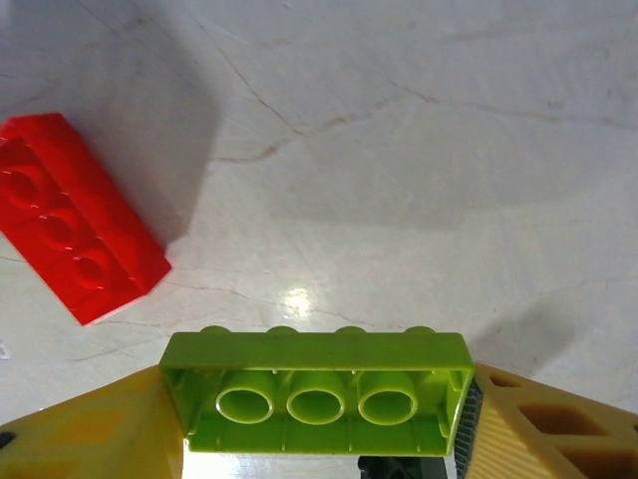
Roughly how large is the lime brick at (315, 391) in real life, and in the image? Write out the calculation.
Actual span ~ 6.0 cm
Opposite edges: (170, 391), (467, 391)
Apparent span = 467 - 170 = 297 px
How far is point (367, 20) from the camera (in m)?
0.110
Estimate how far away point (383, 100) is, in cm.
11.8
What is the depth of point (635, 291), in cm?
13.2
